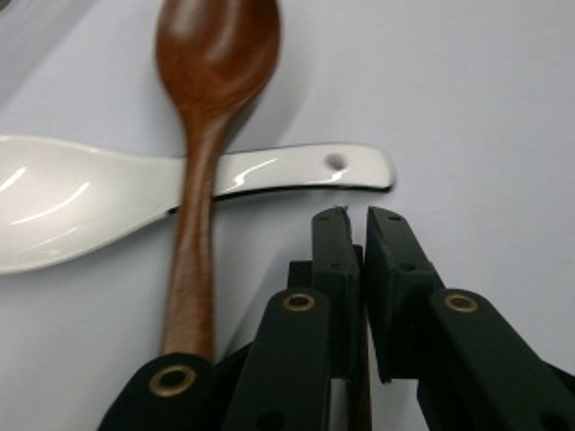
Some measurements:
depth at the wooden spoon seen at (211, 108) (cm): 11.6
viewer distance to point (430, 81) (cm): 14.1
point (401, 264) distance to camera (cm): 7.5
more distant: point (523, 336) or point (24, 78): point (24, 78)
